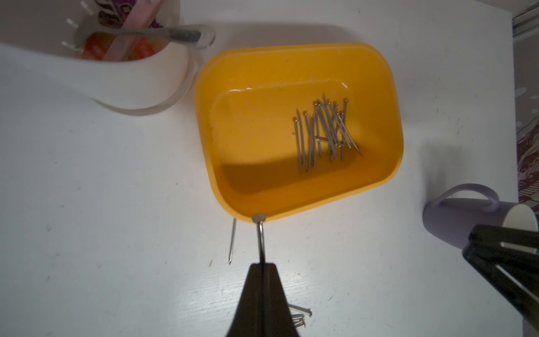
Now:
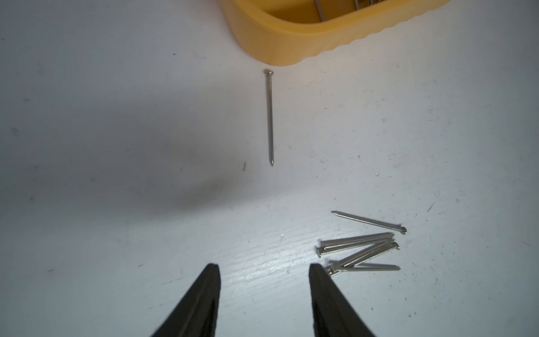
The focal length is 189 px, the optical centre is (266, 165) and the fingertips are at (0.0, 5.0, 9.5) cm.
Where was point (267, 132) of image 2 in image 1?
[229, 242]
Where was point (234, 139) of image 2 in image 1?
[206, 245]
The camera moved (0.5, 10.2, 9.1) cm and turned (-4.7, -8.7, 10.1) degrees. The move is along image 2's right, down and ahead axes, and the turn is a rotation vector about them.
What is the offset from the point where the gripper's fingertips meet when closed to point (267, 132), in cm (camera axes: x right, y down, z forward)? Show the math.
Same point in image 1: (229, 242)
Lens distortion: small, but non-square pixels can throw off triangulation
Depth by eye ~ 16.5 cm
Right of the camera ~ 0.0 cm
Down from the camera ~ -2.6 cm
Offset = (right, down, depth) - fingertips = (0.0, -2.6, 16.5) - (0.0, 5.0, 9.5) = (0.0, -7.6, 7.0) cm
If I closed now, would that point be between the fingertips? no
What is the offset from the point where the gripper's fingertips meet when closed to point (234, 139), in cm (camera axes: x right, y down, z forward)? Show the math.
Same point in image 1: (206, 245)
Lens distortion: small, but non-square pixels can throw off triangulation
Depth by eye ~ 16.1 cm
Right of the camera ~ -2.8 cm
Down from the camera ~ -2.0 cm
Offset = (right, down, depth) - fingertips = (-2.8, -2.0, 16.1) - (0.0, 5.0, 9.5) = (-2.8, -7.0, 6.6) cm
If I closed now, would that point be between the fingertips? no
